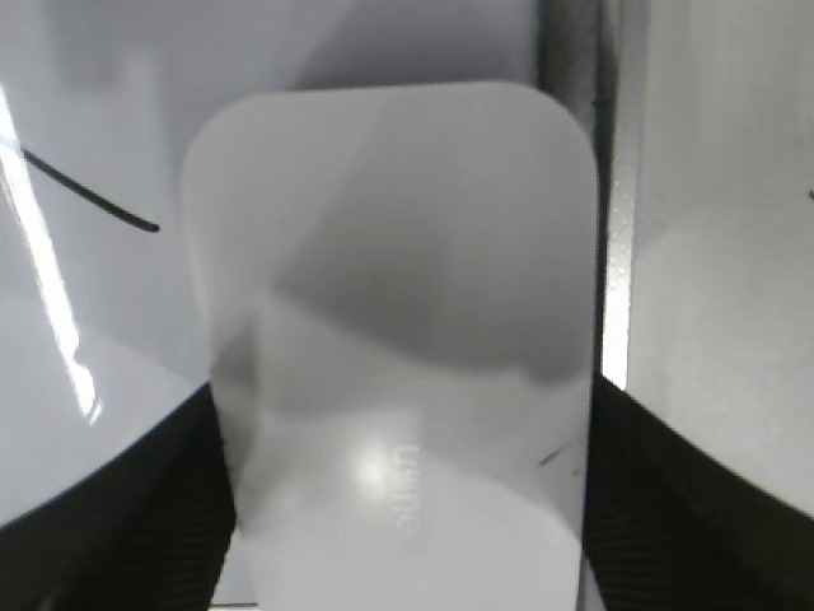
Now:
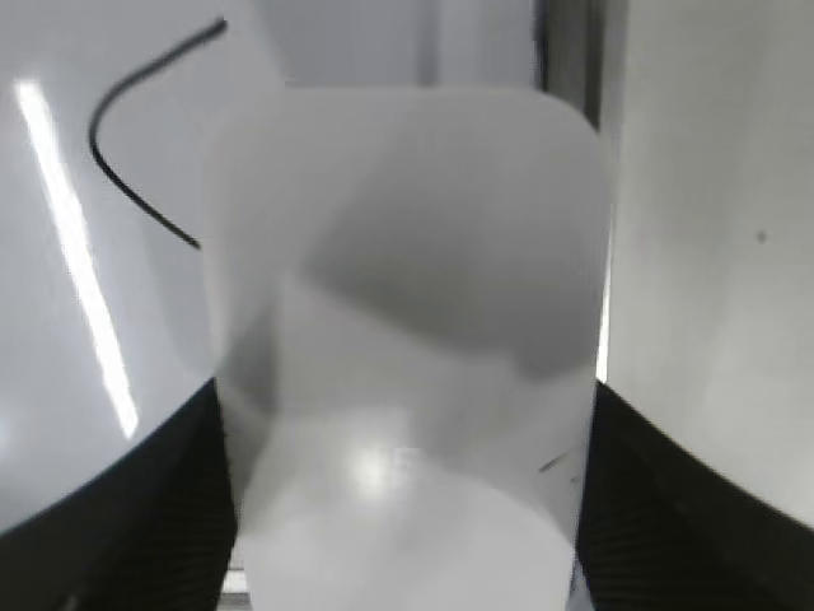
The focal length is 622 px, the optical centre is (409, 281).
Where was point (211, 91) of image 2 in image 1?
out of view
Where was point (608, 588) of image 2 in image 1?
on the gripper
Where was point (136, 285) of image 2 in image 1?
[1, 252]
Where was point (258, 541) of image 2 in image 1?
moved
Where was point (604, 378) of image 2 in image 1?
[619, 376]
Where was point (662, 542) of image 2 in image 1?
on the gripper
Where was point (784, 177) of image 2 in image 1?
out of view
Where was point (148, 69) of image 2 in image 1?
out of view
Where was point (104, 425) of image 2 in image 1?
out of view
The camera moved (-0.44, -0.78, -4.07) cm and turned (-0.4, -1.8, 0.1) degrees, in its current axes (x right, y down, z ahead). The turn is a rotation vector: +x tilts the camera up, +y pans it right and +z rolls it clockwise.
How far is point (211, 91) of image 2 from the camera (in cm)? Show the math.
Match in image 1: out of view, so can't triangulate
Estimated depth ≈ 14.7 cm
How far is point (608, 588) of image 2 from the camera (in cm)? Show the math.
Match in image 1: it moves with the camera, so can't triangulate
Estimated depth ≈ 9.4 cm
